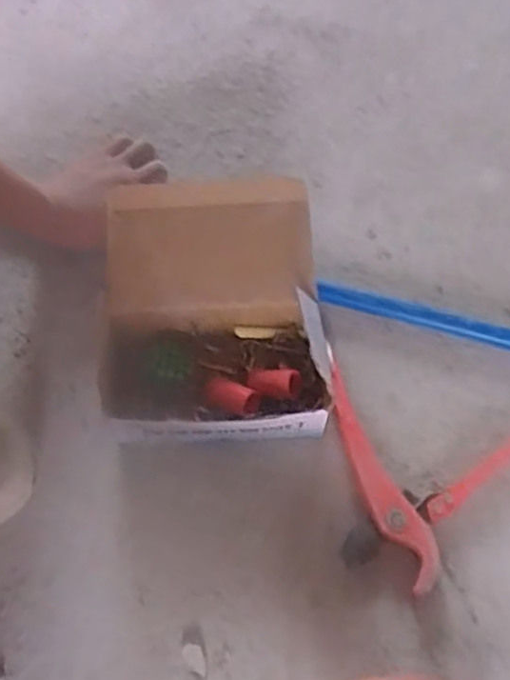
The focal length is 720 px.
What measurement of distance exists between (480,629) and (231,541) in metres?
0.202

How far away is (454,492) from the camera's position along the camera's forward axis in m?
0.628

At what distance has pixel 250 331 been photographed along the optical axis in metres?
0.654

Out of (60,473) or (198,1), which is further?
(198,1)

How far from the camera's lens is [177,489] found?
0.626m

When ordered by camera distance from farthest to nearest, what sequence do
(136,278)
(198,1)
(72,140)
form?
(198,1) → (72,140) → (136,278)

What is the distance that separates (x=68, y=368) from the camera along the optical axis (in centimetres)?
66.8

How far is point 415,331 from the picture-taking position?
0.690 m

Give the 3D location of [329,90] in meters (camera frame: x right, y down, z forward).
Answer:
(0.085, -0.290, 0.834)

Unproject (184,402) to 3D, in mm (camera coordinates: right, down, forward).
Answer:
(-60, 51, 598)

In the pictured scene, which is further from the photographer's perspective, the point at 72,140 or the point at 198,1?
the point at 198,1

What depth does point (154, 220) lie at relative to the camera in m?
0.633

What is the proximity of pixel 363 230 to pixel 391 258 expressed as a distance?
43 mm

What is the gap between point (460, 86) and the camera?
2.730 feet

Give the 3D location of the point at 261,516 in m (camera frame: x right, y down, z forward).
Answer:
(0.004, 0.149, 0.618)

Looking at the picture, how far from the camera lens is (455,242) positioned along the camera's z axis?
2.432 feet

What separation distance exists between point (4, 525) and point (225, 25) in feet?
2.074

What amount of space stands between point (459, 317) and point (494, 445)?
4.72 inches

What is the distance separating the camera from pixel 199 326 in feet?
2.129

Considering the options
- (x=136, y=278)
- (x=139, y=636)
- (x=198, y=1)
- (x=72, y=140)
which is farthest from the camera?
(x=198, y=1)

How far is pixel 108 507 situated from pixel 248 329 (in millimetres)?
198

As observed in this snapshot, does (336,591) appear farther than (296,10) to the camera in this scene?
No

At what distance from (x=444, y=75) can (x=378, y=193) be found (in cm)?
18.8
